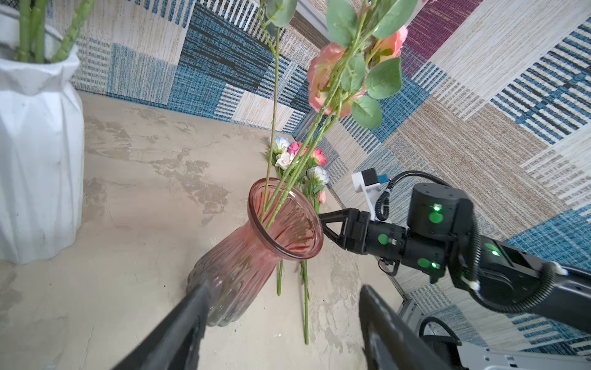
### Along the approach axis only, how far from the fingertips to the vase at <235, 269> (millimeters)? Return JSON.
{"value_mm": 118}

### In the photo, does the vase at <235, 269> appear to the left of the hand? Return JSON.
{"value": true}

